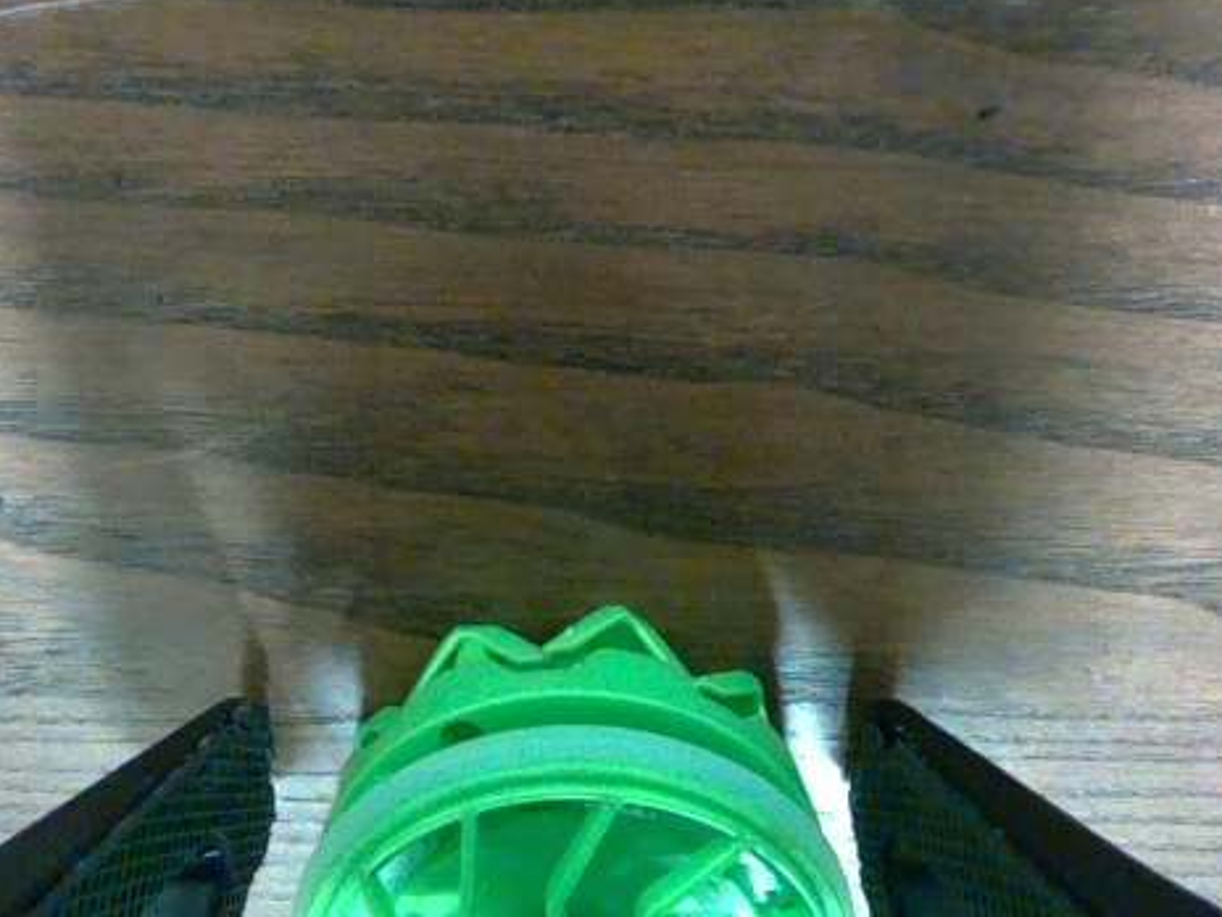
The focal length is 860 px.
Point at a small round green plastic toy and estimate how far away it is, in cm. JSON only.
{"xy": [575, 786], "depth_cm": 7.0}
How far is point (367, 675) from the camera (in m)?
0.094
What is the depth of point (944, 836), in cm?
7.4
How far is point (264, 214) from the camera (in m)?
0.077
